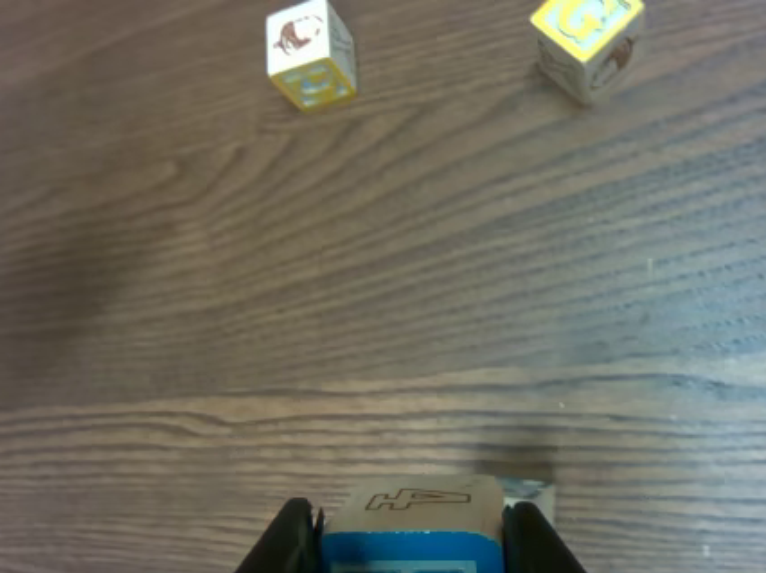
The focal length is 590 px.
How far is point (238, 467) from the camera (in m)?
0.246
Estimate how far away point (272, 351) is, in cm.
25.3
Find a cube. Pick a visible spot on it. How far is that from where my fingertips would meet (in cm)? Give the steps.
Where the fingertips would meet: at (430, 534), depth ≈ 9.5 cm
Cube: at (590, 29), depth ≈ 20.5 cm
Ahead = object depth - fingertip depth = 20.5 - 9.5 = 11.0 cm
Right of the fingertips ≈ 5.7 cm
Down from the fingertips ≈ -13.8 cm
Distance = √(ahead² + right² + down²) = √(11.0² + 5.7² + (-13.8)²) = 18.5 cm
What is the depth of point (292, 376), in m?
0.248
